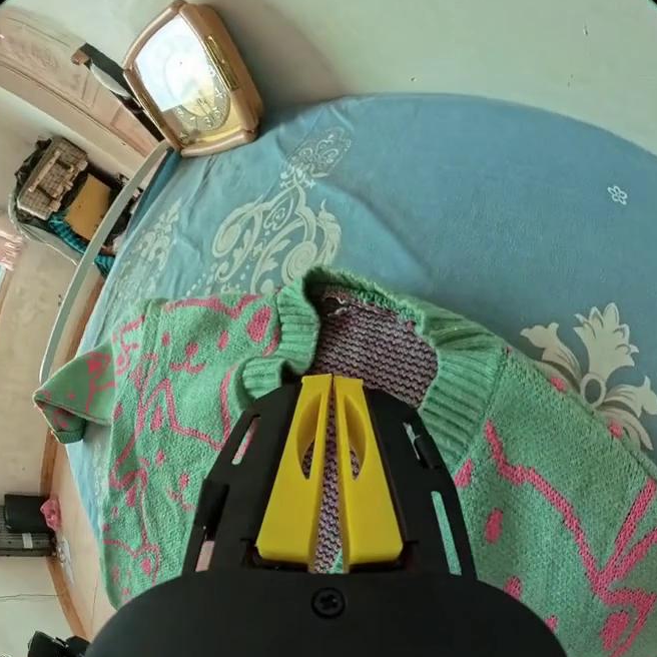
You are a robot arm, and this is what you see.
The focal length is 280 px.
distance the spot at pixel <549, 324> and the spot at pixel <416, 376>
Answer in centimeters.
Somewhere around 11.8 cm.
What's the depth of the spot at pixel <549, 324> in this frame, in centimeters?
It's 18.4 cm away.
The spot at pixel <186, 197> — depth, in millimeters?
Looks like 593 mm.
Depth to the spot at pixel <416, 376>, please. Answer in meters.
I'd say 0.211 m.
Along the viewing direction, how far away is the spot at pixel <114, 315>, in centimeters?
58.2 cm, roughly.
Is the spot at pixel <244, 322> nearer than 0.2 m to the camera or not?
No
